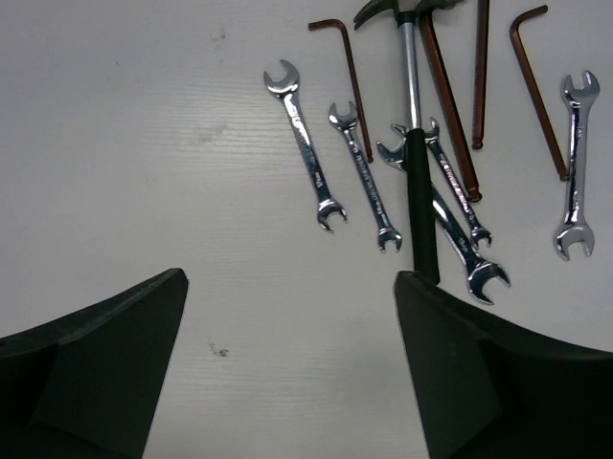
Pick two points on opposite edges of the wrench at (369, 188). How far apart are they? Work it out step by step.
True span ≈ 11.3 cm
Endpoints: (343, 115), (388, 241)
Apparent span = √((388 − 343)² + (241 − 115)²) = 134 px
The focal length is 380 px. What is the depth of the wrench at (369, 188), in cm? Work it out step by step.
Depth = focal length × true span / apparent span = 380 × 11.3 / 134 = 32.0 cm
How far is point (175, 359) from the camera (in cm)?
32.6
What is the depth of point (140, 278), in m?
0.325
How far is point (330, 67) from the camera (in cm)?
31.6
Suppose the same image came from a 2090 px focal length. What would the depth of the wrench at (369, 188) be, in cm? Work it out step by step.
Depth = focal length × true span / apparent span = 2090 × 11.3 / 134 = 176.2 cm
